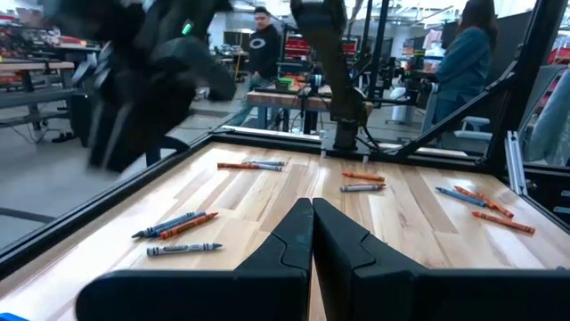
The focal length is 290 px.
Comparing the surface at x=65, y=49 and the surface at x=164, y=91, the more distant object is the surface at x=65, y=49.
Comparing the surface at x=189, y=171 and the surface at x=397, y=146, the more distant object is the surface at x=397, y=146.
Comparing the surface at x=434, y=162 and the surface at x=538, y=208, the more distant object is the surface at x=434, y=162.
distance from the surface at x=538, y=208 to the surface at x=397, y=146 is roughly 0.316 m
